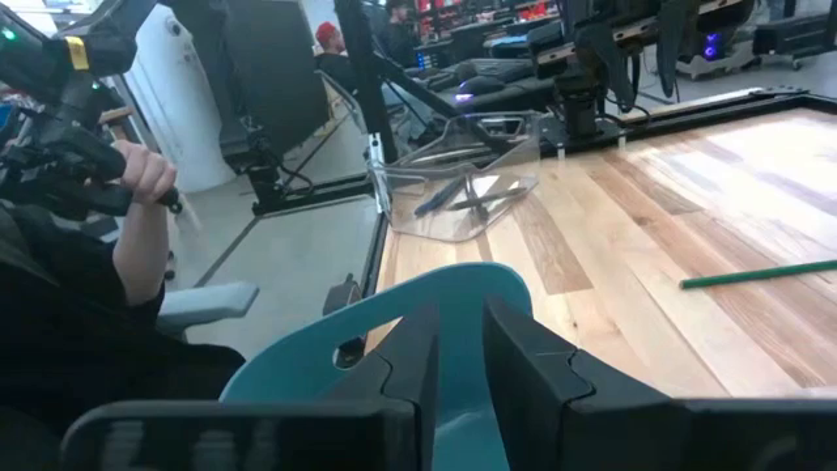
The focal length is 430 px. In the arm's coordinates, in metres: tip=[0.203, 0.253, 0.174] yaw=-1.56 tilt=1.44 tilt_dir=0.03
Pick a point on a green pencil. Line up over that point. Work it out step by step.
Green pencil: at (801, 268)
Going straight down, the gripper lands: below the image
Gap right in the image: about 0.304 m
Gap up in the image: about 0.237 m
Image right, in the arm's axes = (cos(yaw), sin(yaw)) = (cos(-1.56), sin(-1.56)) = (0.011, -1.000)
Image up, in the arm's axes = (-sin(yaw), cos(yaw)) = (1.000, 0.011)
Move = gap right * image right + gap up * image up = 0.304 * (0.011, -1.000) + 0.237 * (1.000, 0.011) = (0.240, -0.301) m
Target = tip + move = (0.203, 0.253) + (0.240, -0.301) = (0.443, -0.048) m
Length of the move = sqrt(0.240^2 + (-0.301)^2) = 0.385 m
Lined up to begin with (within 0.02 m)? 0.385 >= 0.02, so no
